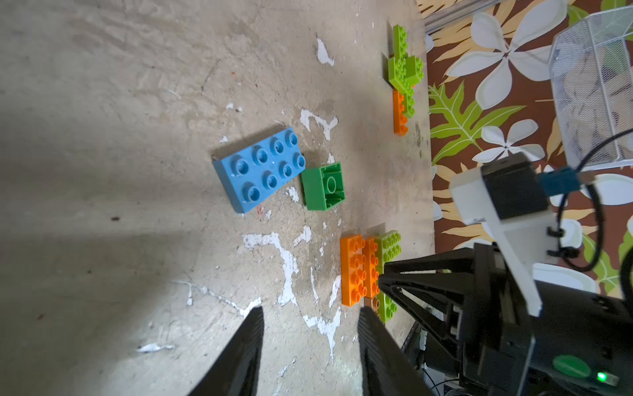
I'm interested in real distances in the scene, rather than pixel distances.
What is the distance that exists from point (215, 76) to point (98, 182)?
0.076 m

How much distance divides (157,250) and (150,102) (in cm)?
6.3

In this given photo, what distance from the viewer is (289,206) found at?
0.564ft

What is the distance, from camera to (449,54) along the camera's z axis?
0.677 metres

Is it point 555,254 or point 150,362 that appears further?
point 555,254

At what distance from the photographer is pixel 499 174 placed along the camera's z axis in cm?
13.7

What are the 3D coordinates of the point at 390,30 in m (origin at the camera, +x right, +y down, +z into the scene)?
(0.134, -0.268, 0.385)

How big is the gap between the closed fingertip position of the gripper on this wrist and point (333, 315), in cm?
13.3

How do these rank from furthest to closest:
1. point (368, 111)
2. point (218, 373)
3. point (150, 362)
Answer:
point (368, 111), point (150, 362), point (218, 373)

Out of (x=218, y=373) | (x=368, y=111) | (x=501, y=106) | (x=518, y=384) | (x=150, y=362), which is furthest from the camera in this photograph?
(x=501, y=106)

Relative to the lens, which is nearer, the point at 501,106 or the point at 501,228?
the point at 501,228

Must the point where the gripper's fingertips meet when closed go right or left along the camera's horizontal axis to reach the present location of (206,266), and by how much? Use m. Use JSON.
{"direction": "left", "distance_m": 0.058}

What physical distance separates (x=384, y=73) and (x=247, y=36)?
0.273 m

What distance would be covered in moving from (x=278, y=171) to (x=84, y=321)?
0.355ft

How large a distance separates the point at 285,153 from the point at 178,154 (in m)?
0.066

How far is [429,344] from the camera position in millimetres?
428

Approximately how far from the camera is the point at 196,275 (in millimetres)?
115

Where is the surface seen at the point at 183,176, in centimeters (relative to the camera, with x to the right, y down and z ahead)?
(-6.5, -0.8, 11.1)

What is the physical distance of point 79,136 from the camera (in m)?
0.083

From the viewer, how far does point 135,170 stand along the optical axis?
96 millimetres

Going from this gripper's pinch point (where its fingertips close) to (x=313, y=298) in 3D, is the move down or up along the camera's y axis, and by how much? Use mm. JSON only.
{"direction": "down", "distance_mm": 34}

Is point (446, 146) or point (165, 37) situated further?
point (446, 146)

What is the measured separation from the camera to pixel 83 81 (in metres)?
0.084

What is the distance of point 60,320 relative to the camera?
0.256 ft

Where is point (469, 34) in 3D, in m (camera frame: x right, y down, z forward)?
(0.456, -0.438, 0.645)

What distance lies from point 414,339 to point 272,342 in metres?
0.370

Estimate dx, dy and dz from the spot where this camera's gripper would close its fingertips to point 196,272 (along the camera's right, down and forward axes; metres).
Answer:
(-0.061, -0.013, 0.020)
